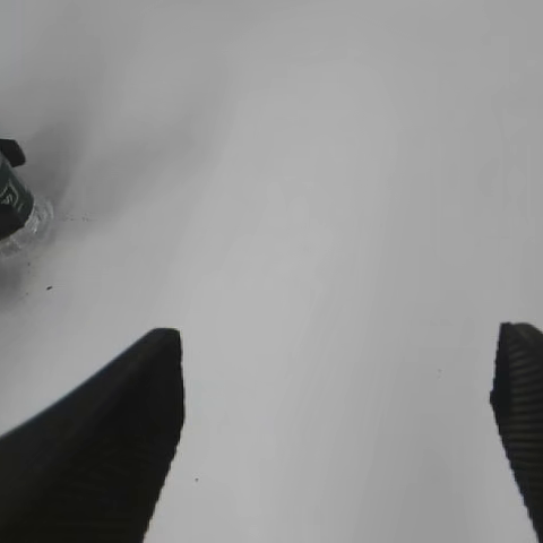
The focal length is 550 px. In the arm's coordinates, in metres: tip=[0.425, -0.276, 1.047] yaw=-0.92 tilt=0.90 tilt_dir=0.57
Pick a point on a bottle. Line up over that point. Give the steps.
Bottle: at (18, 217)
Spot straight below the gripper: (295, 480)
Error right in the image ~ -0.196 m
Error up in the image ~ 0.168 m
Image right, in the arm's axes = (cos(yaw), sin(yaw)) = (cos(-0.92), sin(-0.92)) = (0.606, -0.796)
Image up, in the arm's axes = (-sin(yaw), cos(yaw)) = (0.796, 0.606)
Move = error right * image right + error up * image up = -0.196 * (0.606, -0.796) + 0.168 * (0.796, 0.606) = (0.015, 0.258) m
New position = tip + move = (0.425, -0.276) + (0.015, 0.258) = (0.440, -0.018) m
Length of the move = sqrt(0.015**2 + 0.258**2) = 0.258 m
Lined up already (within 0.02 m)? 0.258 >= 0.02, so no
